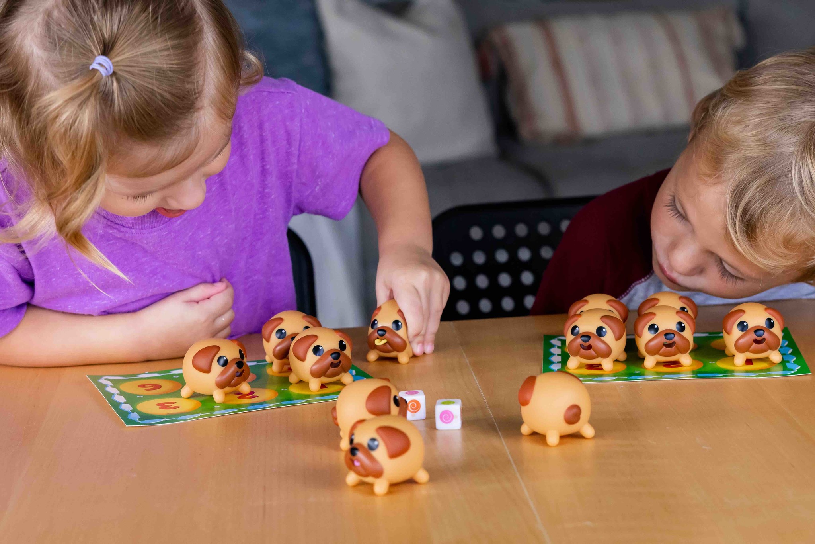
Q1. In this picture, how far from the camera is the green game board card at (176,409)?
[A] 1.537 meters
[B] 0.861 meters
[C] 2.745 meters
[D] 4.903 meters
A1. [B]

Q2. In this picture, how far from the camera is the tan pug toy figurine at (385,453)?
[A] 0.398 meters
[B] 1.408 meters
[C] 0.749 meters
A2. [C]

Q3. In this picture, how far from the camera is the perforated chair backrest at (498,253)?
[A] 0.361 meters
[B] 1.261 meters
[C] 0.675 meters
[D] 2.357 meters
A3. [B]

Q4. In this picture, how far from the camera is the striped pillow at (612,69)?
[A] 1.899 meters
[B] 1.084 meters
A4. [A]

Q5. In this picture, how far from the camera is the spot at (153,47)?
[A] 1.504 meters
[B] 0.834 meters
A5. [B]

